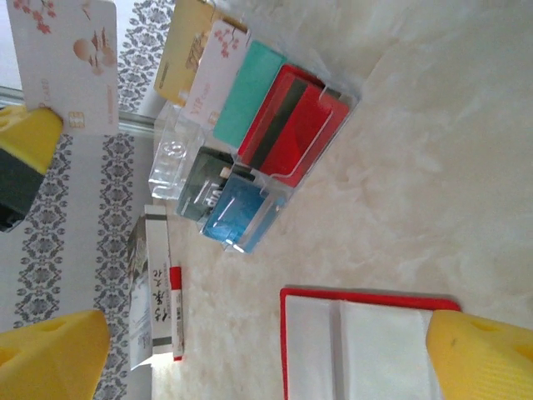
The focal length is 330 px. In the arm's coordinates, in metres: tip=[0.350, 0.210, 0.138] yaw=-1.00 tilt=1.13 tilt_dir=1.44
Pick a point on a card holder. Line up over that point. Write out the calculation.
Card holder: at (366, 350)
Spot straight below the gripper: (488, 298)
Error right in the picture ~ -0.072 m
Error up in the picture ~ -0.038 m
Picture right, in the arm's axes = (cos(yaw), sin(yaw)) = (cos(-1.00), sin(-1.00)) = (0.540, -0.841)
Picture up, in the arm's axes = (-sin(yaw), cos(yaw)) = (0.841, 0.540)
Move = error right * picture right + error up * picture up = -0.072 * (0.540, -0.841) + (-0.038) * (0.841, 0.540) = (-0.071, 0.040) m
Goal = tip + move = (0.350, 0.210) + (-0.071, 0.040) = (0.279, 0.250) m
Distance to move = sqrt((-0.071)**2 + 0.040**2) = 0.081 m
Lined up already (within 0.02 m)? 0.081 >= 0.02, so no
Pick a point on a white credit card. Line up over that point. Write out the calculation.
White credit card: at (65, 58)
Spot straight below the gripper: (488, 298)
Error right in the picture ~ -0.138 m
Error up in the picture ~ 0.144 m
Picture right, in the arm's axes = (cos(yaw), sin(yaw)) = (cos(-1.00), sin(-1.00)) = (0.540, -0.841)
Picture up, in the arm's axes = (-sin(yaw), cos(yaw)) = (0.841, 0.540)
Move = error right * picture right + error up * picture up = -0.138 * (0.540, -0.841) + 0.144 * (0.841, 0.540) = (0.047, 0.194) m
Goal = tip + move = (0.350, 0.210) + (0.047, 0.194) = (0.397, 0.404) m
Distance to move = sqrt(0.047**2 + 0.194**2) = 0.200 m
Lined up already (within 0.02 m)? 0.200 >= 0.02, so no
